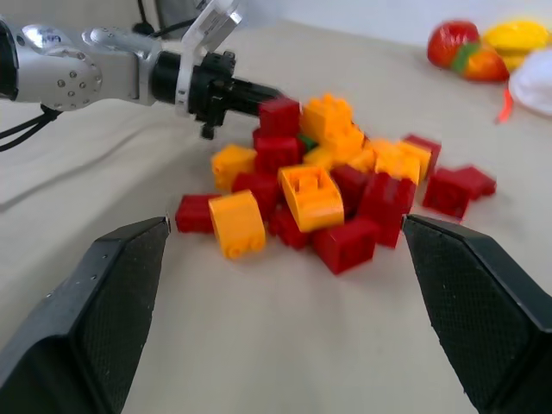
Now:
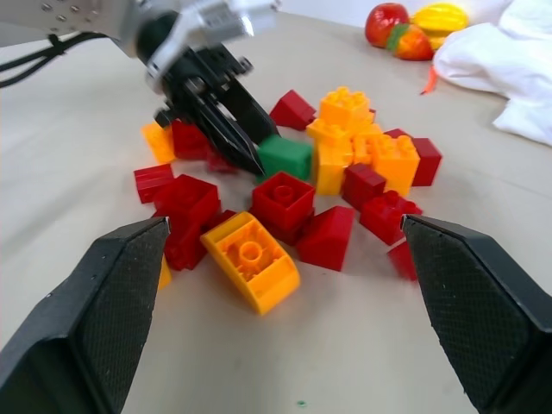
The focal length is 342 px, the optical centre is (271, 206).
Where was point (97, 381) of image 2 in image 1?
on the gripper
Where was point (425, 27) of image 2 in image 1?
[499, 46]
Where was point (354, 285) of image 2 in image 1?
[407, 359]
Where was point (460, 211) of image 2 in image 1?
[548, 271]
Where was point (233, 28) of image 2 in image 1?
moved
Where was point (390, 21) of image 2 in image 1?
[456, 39]
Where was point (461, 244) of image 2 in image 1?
on the gripper
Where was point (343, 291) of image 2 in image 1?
[394, 367]
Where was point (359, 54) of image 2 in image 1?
[419, 76]
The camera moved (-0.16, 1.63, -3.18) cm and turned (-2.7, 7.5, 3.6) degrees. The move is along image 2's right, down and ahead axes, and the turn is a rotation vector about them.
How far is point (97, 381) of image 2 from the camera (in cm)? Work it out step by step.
In image 1: it moves with the camera, so can't triangulate
Estimated depth ≈ 6.0 cm
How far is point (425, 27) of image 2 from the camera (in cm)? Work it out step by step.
In image 1: (499, 46)
Lens distortion: small
Without the rotation = (499, 46) rotated by (2.7, -7.5, -3.6) degrees = (433, 26)
Parallax in x = 433 − 425 = 8 px, too small to triangulate
Estimated depth ≈ 57.4 cm
